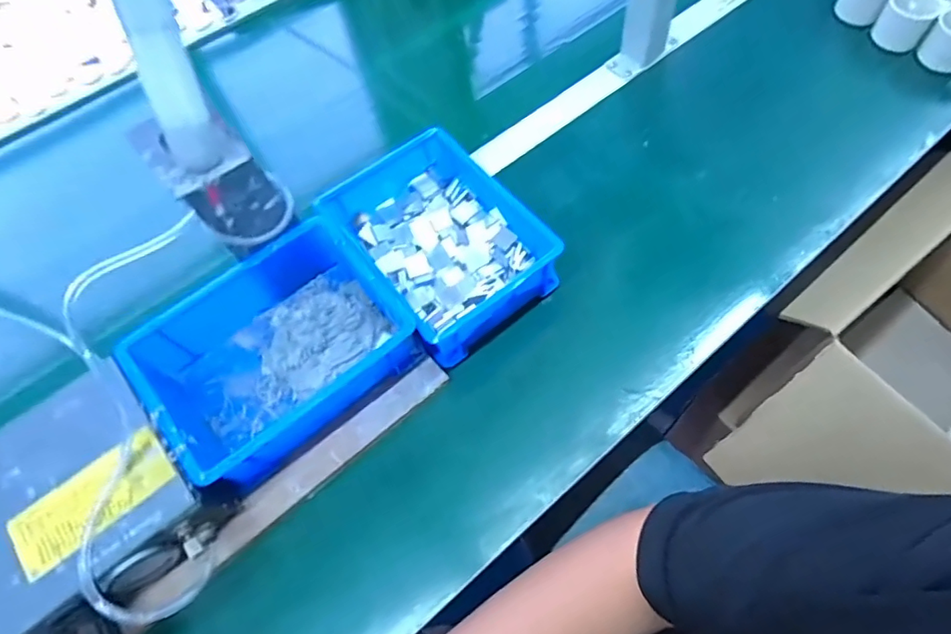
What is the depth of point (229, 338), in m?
0.421
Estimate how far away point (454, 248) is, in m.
0.479
